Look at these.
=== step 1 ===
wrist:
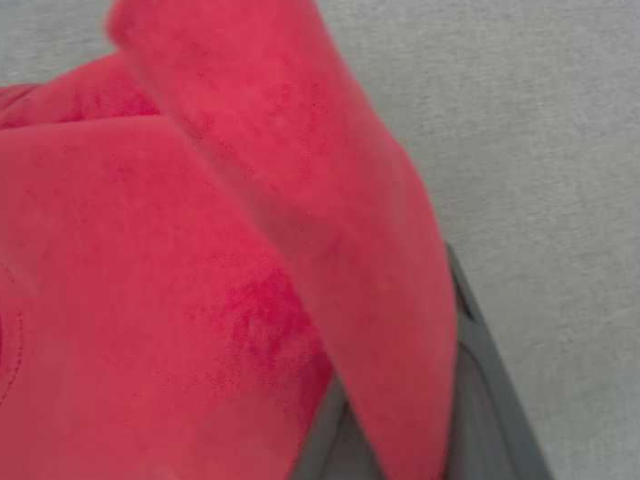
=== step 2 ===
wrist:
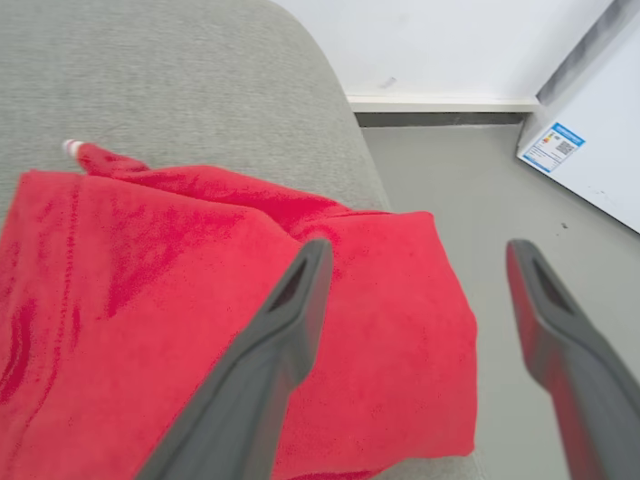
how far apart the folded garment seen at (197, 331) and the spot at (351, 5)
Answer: roughly 544 mm
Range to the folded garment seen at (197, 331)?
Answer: roughly 192 mm
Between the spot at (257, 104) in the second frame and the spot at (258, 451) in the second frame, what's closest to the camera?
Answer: the spot at (258, 451) in the second frame
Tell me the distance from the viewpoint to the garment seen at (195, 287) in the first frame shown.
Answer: roughly 169 mm
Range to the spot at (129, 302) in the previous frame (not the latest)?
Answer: roughly 176 mm
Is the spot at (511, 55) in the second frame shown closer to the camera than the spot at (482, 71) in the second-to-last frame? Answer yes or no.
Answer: no
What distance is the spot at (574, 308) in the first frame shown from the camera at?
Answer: roughly 178 mm
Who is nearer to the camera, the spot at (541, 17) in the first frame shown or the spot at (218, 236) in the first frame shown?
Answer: the spot at (218, 236) in the first frame shown
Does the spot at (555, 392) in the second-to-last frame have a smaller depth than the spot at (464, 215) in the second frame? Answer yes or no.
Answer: yes
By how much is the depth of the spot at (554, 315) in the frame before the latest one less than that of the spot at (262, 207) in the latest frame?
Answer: 66 mm
